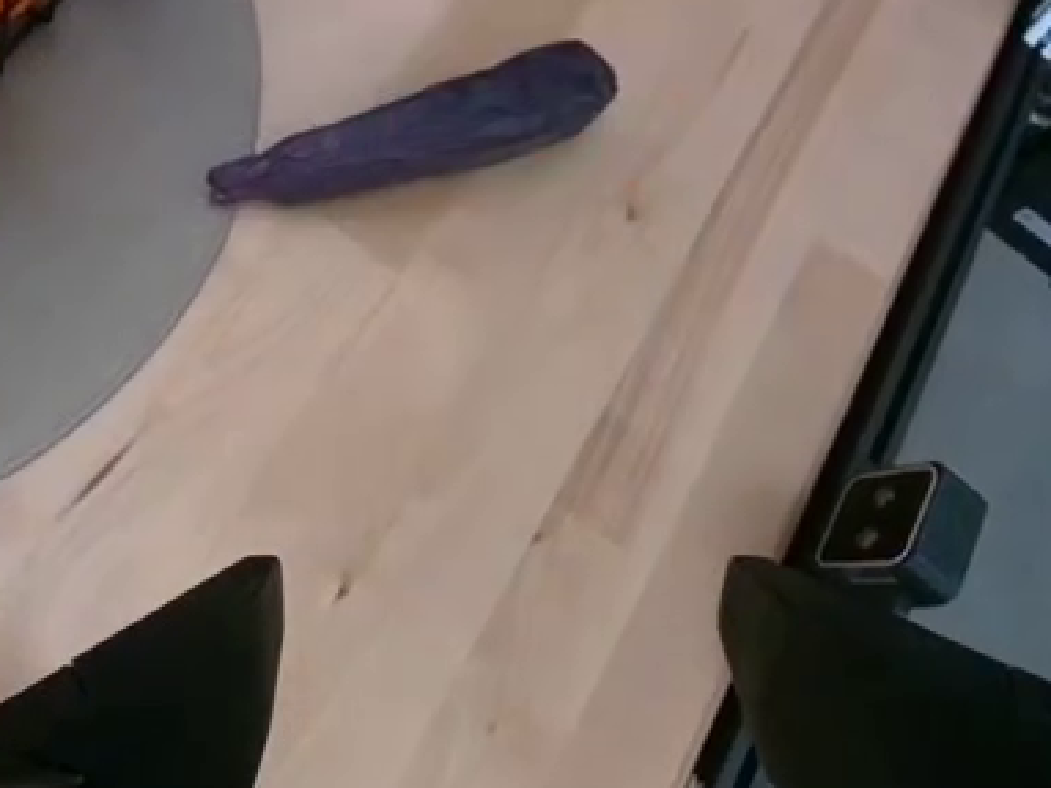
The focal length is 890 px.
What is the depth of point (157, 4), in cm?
33.0
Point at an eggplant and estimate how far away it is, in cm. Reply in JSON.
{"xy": [517, 105], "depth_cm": 33.2}
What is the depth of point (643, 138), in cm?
39.1
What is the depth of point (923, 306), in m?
0.41
